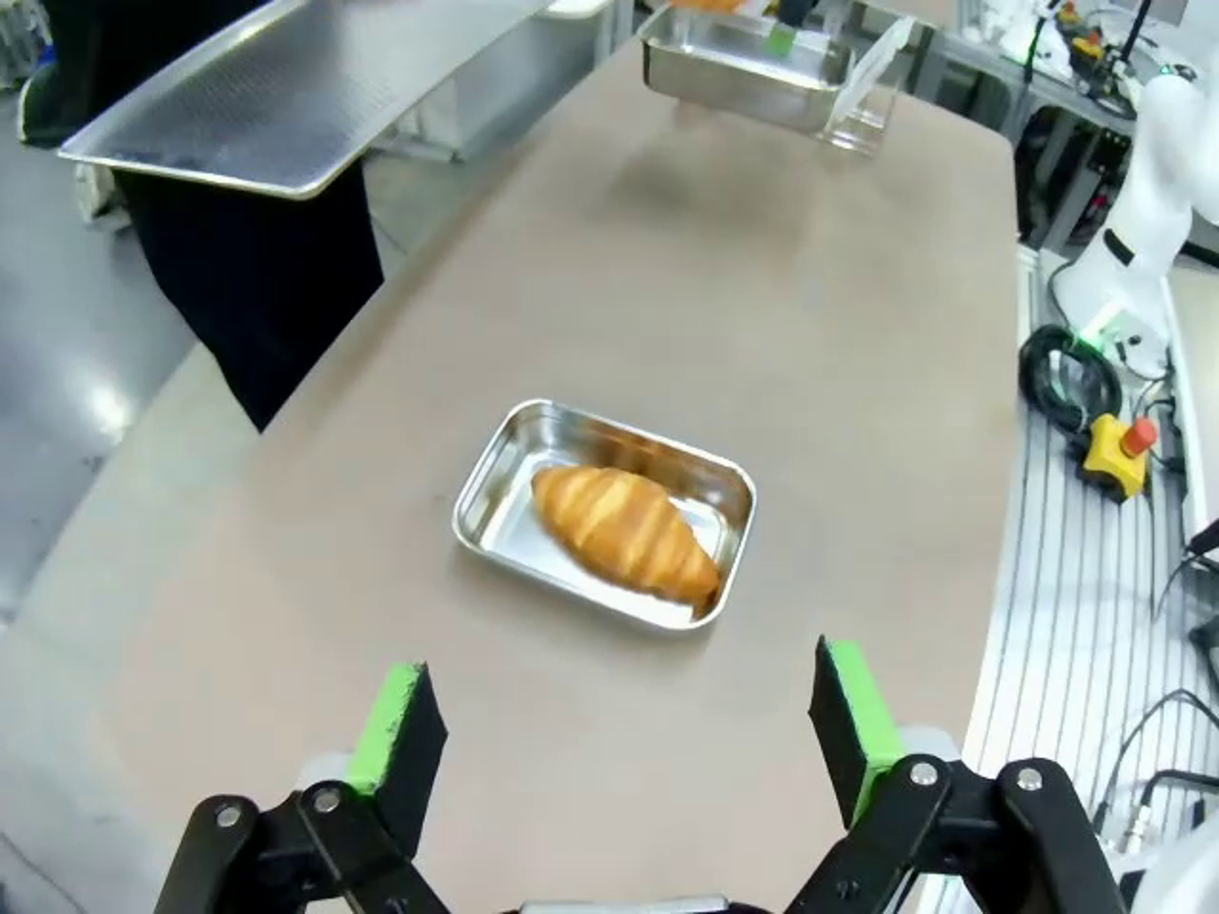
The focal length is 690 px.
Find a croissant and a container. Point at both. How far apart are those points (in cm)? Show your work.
Croissant: at (616, 518), depth ≈ 45.9 cm
Container: at (543, 433), depth ≈ 51.3 cm
Offset across the image ≈ 8.0 cm
Depth offset = 51.3 - 45.9 = 5.4 cm
Total distance = sqrt(offset across the image^2 + depth offset^2) = sqrt(8.0^2 + 5.4^2) = 9.7 cm
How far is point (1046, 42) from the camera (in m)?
1.52
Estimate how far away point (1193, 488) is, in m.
0.64
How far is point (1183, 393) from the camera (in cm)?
72.3
